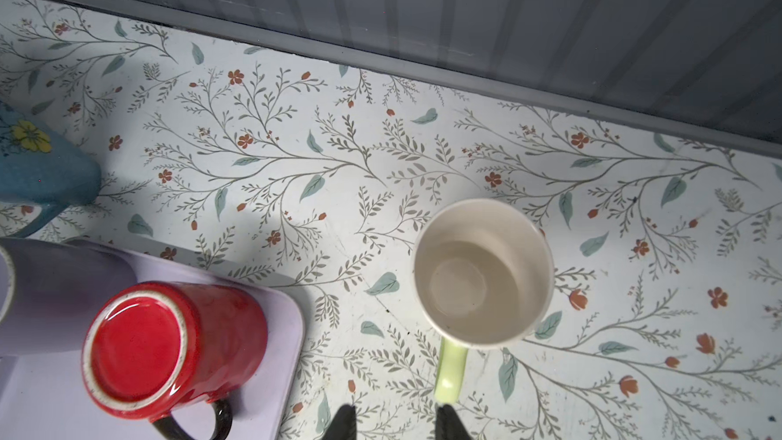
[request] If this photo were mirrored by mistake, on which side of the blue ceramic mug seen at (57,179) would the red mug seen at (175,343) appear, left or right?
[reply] left
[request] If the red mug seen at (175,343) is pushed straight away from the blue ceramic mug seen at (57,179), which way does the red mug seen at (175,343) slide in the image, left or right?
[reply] right
